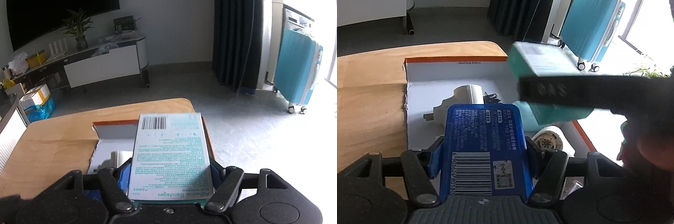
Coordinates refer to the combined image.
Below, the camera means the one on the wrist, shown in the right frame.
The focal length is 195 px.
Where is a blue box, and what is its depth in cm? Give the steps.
Location: (483, 127)
Opposite edges: (443, 154), (526, 151)
Apparent size = √((526 - 443)² + (154 - 151)²) = 83 px
Actual size ≈ 5.3 cm
Distance from the camera = focal length × actual size / apparent size = 195 × 5.3 / 83 = 12.5 cm
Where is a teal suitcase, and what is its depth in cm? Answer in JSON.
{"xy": [593, 17], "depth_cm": 105.7}
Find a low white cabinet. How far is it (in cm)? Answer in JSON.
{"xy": [361, 2], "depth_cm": 81.4}
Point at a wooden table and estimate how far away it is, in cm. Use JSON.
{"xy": [342, 100], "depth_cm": 25.6}
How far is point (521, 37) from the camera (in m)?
1.276
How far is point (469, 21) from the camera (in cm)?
146.8
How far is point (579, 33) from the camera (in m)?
1.220
